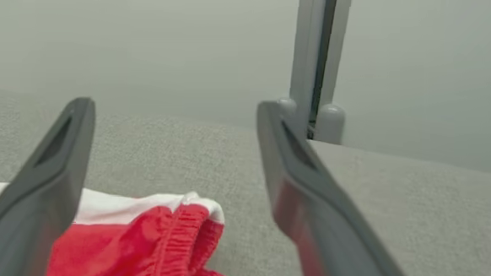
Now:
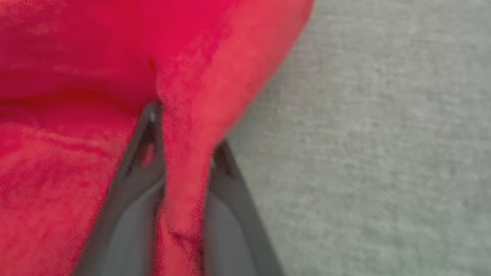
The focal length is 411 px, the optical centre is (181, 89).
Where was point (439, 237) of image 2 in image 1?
out of view
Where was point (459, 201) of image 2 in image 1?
out of view
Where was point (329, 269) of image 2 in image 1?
out of view
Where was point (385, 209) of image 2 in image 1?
out of view
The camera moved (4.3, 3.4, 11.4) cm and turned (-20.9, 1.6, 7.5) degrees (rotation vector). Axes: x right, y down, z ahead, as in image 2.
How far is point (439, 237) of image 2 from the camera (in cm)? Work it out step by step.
In image 1: out of view, so can't triangulate
Depth ≈ 8.1 cm
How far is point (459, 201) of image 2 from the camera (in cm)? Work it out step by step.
In image 1: out of view, so can't triangulate
Depth ≈ 8.5 cm
